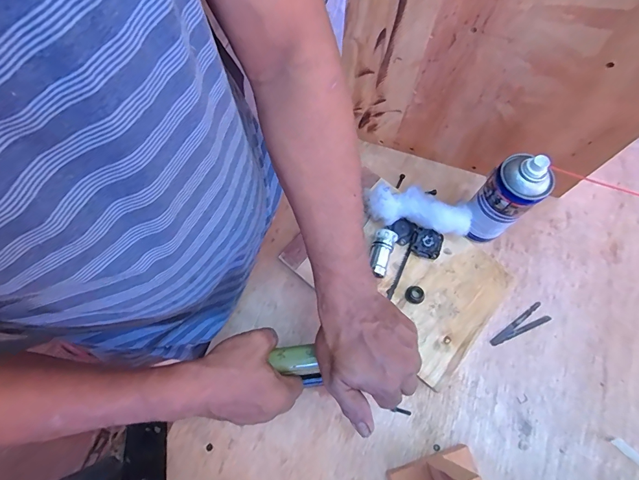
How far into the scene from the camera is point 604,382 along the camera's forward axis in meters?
0.48

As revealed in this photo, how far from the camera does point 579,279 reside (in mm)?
531

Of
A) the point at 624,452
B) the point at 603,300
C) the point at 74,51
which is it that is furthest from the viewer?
the point at 603,300

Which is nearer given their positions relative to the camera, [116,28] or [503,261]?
[116,28]

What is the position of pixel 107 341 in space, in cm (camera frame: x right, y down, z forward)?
(-22.5, 10.8, 38.8)

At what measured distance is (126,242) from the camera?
23.4 cm

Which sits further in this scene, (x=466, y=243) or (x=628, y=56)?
(x=466, y=243)

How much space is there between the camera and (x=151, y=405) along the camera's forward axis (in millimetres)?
302

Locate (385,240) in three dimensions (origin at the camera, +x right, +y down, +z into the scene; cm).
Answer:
(9.3, 0.1, 51.3)

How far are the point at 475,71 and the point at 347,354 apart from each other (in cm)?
36.0

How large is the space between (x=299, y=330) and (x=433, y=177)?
32.7 cm

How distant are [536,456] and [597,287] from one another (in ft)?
0.82

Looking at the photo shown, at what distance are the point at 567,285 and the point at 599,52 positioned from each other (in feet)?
1.02

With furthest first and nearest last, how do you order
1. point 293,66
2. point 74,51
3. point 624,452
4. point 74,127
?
point 624,452 → point 293,66 → point 74,127 → point 74,51

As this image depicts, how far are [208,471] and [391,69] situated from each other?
548 millimetres

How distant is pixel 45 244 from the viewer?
0.20m

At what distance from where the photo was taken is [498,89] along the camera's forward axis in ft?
1.47

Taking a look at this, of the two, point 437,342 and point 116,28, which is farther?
point 437,342

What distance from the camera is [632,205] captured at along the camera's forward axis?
568mm

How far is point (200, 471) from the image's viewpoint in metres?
0.44

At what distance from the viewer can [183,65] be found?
191mm

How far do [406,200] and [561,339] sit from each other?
0.940 ft

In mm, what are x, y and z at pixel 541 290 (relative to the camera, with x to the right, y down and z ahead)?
(320, 73, 526)
